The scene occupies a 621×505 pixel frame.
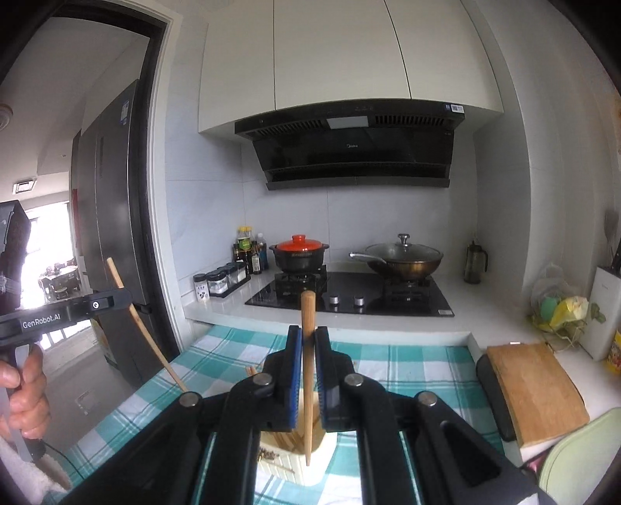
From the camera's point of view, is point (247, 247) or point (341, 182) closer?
point (341, 182)

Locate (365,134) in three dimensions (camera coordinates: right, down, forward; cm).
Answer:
(24.5, -55.5, 85.7)

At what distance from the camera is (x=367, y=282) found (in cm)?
103.0

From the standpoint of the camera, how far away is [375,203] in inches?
43.36

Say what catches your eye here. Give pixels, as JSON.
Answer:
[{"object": "stove", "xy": [349, 297]}]

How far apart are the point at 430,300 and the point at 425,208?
48.7 centimetres

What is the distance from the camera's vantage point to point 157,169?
683 millimetres

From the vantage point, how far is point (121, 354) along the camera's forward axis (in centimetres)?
116.9

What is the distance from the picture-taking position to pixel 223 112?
2.625ft

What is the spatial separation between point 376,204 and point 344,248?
0.904 ft

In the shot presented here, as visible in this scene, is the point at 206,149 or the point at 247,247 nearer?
the point at 206,149

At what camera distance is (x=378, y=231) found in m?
1.135

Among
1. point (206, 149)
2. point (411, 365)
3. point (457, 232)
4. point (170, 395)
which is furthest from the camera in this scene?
point (457, 232)

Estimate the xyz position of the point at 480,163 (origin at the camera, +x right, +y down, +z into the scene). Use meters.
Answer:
(0.830, -0.502, 0.832)

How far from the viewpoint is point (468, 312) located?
0.673m

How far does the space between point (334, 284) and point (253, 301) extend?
35.7 centimetres

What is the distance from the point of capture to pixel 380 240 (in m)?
1.143

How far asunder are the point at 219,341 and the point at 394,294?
64.5cm
